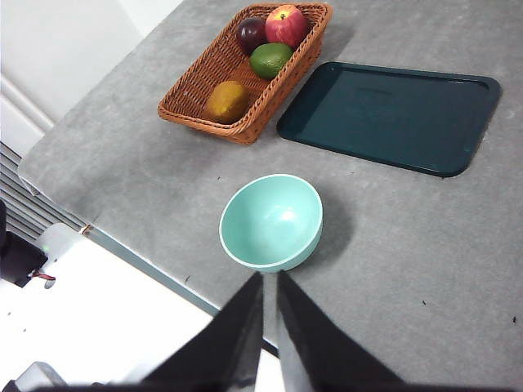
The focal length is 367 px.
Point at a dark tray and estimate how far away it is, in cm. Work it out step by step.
Location: (391, 115)
Edge pixels: (301, 89), (484, 132)
Size in the image = sqrt((484 - 301)**2 + (132 - 89)**2) = 188 px
Actual size ~ 27.1 cm
Depth = focal length * actual size / size in the image = 367 * 27.1 / 188 = 52.9 cm
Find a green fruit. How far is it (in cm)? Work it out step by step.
Location: (270, 60)
Edge pixels: (256, 74), (281, 43)
Size in the image = sqrt((281 - 256)**2 + (74 - 43)**2) = 40 px
Actual size ~ 6.3 cm
Depth = focal length * actual size / size in the image = 367 * 6.3 / 40 = 57.8 cm
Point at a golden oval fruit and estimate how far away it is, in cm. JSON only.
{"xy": [226, 101], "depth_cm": 56.1}
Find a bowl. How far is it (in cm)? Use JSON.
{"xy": [271, 220], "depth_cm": 46.7}
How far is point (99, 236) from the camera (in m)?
0.567
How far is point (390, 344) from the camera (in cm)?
34.6
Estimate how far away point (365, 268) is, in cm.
39.5
